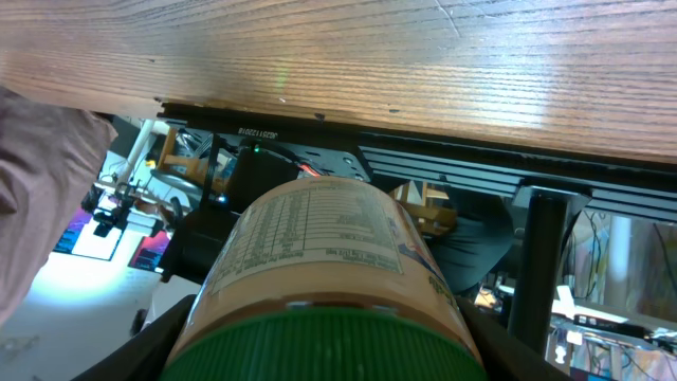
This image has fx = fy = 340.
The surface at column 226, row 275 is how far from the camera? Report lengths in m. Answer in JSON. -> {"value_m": 0.08}
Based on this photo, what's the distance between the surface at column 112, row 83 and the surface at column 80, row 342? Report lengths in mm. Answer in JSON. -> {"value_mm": 3777}
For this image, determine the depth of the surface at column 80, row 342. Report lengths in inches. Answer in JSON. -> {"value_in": 123}
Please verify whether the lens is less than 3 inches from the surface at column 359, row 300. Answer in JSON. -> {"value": true}
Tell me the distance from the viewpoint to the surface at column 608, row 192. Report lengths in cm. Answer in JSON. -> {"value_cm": 23}
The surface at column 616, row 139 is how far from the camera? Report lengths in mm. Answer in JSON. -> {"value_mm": 205}
